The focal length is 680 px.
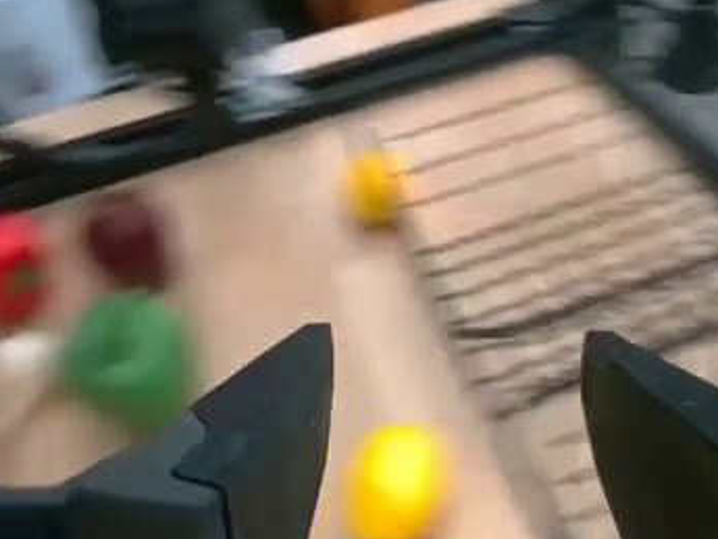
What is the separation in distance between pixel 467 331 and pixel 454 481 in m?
0.108

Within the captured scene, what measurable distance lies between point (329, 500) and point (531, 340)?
0.164 m

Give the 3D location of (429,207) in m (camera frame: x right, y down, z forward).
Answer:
(0.060, -0.052, 0.556)

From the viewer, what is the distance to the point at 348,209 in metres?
0.575

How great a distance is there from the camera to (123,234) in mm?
494

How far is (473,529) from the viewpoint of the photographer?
0.365 metres

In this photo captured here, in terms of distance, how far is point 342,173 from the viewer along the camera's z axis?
61.0cm

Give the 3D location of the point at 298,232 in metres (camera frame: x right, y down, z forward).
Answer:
(-0.049, -0.032, 0.566)

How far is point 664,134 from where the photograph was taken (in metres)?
0.559

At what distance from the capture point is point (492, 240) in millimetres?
516

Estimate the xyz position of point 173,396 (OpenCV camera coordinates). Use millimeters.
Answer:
(-111, 76, 419)

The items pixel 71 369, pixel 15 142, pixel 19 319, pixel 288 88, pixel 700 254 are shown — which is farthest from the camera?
pixel 288 88

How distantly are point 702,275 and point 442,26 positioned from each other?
438 mm

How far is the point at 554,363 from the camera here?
426 millimetres

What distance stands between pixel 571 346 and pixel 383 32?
0.486 metres

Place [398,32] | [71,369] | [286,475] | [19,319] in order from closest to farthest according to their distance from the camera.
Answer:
[286,475] → [71,369] → [19,319] → [398,32]

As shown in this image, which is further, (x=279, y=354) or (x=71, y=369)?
(x=71, y=369)

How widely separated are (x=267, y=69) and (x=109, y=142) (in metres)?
0.183

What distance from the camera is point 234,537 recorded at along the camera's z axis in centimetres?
6.3

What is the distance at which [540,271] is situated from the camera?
0.484m

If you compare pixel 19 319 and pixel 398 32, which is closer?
pixel 19 319

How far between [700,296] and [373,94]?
37.8 centimetres

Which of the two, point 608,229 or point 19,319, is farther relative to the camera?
point 19,319
